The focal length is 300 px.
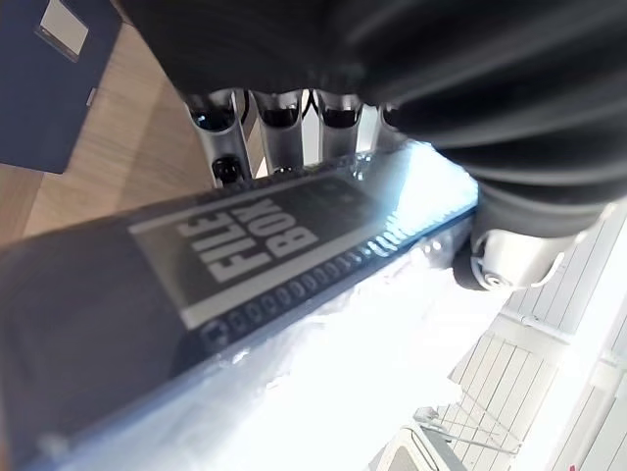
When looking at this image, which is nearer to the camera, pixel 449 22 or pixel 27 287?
pixel 449 22

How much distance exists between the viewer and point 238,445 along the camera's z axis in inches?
2.81

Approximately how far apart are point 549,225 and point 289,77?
0.071 meters

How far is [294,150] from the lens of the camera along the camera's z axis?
124 millimetres

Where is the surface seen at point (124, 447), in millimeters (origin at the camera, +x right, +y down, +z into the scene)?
(-33, 34, 50)

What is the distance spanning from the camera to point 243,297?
0.065 meters

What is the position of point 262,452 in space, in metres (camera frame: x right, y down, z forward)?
(-0.016, 0.055, 0.079)

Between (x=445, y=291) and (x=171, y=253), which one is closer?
(x=171, y=253)

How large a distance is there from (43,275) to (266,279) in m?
0.048

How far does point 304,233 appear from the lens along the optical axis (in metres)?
0.081

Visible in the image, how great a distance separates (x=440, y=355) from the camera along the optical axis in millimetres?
142

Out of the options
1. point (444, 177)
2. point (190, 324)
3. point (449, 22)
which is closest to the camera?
point (449, 22)

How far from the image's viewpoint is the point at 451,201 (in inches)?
3.78

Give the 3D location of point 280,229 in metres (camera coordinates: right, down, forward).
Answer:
(-0.011, -0.004, 0.081)

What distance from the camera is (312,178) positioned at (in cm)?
9.9

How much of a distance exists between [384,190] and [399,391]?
9.0 centimetres

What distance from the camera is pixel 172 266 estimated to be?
69 millimetres

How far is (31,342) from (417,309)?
98mm

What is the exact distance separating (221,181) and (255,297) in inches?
2.76

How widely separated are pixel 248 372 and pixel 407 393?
0.106m

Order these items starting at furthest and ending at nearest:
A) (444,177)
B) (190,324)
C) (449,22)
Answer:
(444,177), (190,324), (449,22)

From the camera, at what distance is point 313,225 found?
0.084 m

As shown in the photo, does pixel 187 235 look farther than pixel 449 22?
Yes
